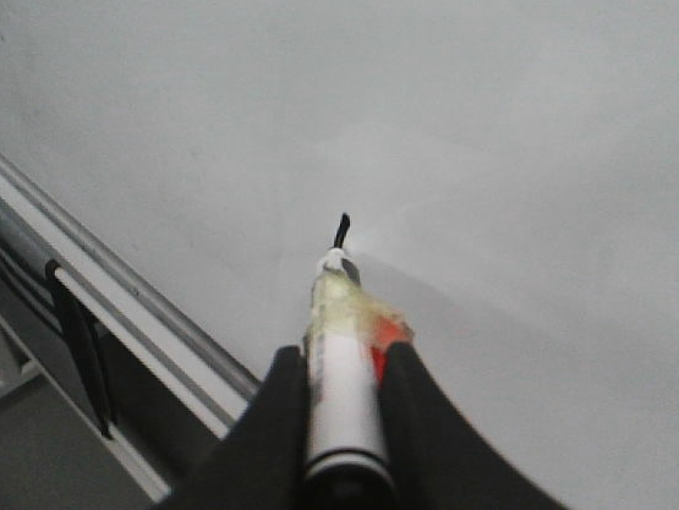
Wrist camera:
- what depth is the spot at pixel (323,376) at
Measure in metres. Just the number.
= 0.111
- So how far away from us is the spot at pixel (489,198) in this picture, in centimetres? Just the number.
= 15.8
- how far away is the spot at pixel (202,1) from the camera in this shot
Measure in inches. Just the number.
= 7.9
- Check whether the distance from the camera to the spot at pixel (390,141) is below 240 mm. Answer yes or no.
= Yes
